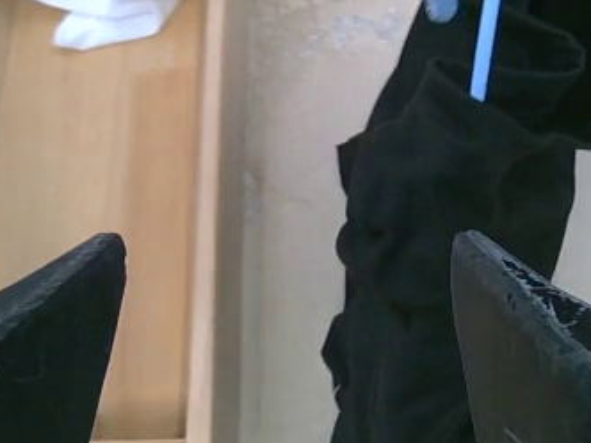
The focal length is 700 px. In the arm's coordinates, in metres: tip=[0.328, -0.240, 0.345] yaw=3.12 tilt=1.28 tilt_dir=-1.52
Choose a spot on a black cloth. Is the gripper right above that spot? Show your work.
Black cloth: at (442, 164)
Spot straight below the gripper: (366, 326)
Offset right in the picture ~ 0.031 m
Offset up in the picture ~ 0.036 m
Picture right, in the arm's axes = (cos(yaw), sin(yaw)) = (cos(3.12), sin(3.12)) = (-1.000, 0.022)
Picture up, in the arm's axes = (-sin(yaw), cos(yaw)) = (-0.022, -1.000)
Move = offset right * picture right + offset up * picture up = 0.031 * (-1.000, 0.022) + 0.036 * (-0.022, -1.000) = (-0.032, -0.035) m
New position = tip + move = (0.328, -0.240) + (-0.032, -0.035) = (0.296, -0.275) m
Length of the move = sqrt((-0.032)**2 + (-0.035)**2) = 0.047 m
Lined up (within 0.02 m)? 0.047 >= 0.02, so no
